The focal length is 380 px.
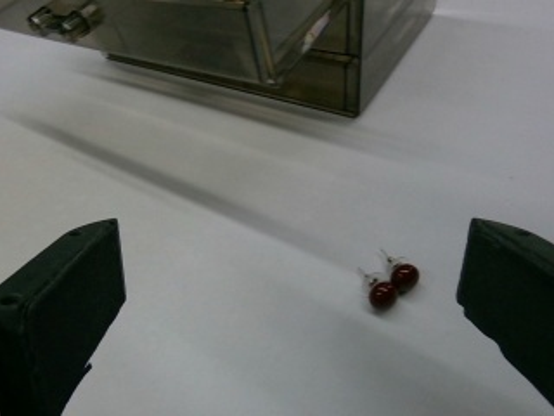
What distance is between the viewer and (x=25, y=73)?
0.33m

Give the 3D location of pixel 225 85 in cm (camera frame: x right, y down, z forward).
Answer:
(-3.6, -8.5, 26.1)

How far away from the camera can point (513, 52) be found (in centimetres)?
24.1

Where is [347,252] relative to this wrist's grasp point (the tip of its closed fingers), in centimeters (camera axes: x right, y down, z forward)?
(2.8, 1.3, 5.3)

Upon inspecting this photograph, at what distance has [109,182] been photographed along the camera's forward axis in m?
0.22

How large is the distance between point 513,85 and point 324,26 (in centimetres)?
13.4

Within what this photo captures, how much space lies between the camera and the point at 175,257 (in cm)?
17.6

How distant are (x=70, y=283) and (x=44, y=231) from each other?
6.26 inches

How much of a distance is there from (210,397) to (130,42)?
0.483 ft

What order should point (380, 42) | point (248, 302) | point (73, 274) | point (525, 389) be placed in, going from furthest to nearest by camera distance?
1. point (380, 42)
2. point (248, 302)
3. point (525, 389)
4. point (73, 274)

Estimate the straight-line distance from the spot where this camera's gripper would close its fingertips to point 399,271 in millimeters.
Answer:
60

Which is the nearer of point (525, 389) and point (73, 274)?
point (73, 274)

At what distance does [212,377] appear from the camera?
0.14 meters

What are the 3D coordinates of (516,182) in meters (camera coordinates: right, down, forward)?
(0.109, -0.011, 0.177)

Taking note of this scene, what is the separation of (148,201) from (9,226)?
0.08m

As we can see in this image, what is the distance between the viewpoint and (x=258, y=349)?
0.470 feet

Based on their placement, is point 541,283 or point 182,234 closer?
point 541,283

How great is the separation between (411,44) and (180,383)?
25.0 centimetres

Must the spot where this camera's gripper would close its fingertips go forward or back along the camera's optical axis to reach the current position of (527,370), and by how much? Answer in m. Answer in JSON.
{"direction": "back", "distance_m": 0.035}

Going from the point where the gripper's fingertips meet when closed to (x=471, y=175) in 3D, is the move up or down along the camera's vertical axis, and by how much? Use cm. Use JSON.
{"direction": "up", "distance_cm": 2.2}

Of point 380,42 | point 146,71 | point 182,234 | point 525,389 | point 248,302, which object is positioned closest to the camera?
point 525,389

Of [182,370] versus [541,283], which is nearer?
[541,283]

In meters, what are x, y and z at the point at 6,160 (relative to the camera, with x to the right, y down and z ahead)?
(-0.187, -0.033, 0.247)

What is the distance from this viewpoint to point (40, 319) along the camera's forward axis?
59 millimetres

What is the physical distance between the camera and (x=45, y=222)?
0.20 m

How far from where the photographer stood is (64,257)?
7.0 centimetres

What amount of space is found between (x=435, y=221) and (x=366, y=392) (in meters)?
0.08
